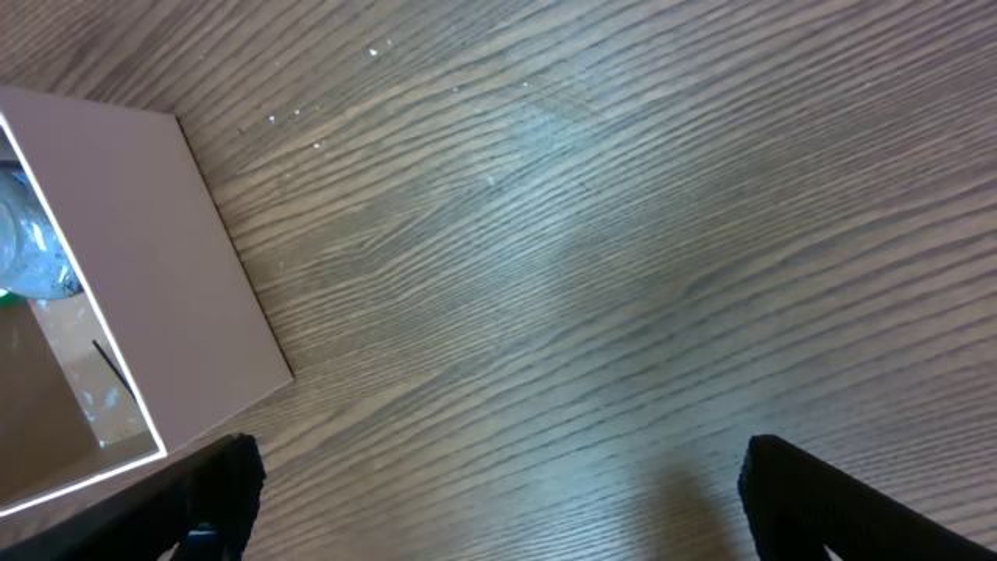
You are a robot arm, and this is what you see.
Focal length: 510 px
Looking down the gripper's axis, how far ahead of the tips is the bottle (cm)? Return JSON.
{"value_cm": 13.7}
My fingers vs the bottle: how far apart, left to right (cm)? Return JSON. Count right as positive.
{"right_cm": -21.1}
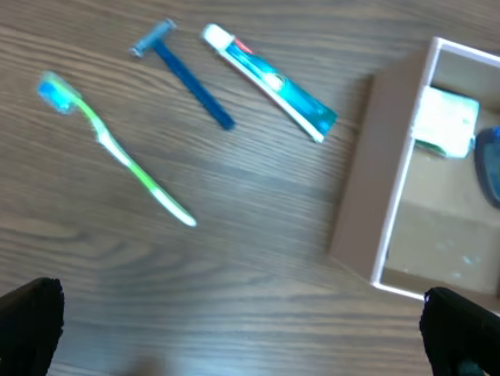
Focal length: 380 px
Looking down the gripper's axis, how far ahead of the tips is the toothbrush (cm)? Return JSON.
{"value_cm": 25.2}
My fingers vs the teal toothpaste tube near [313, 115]: how far apart, left to right (cm)? Return JSON. Use signs: + is right.
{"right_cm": 6.8}
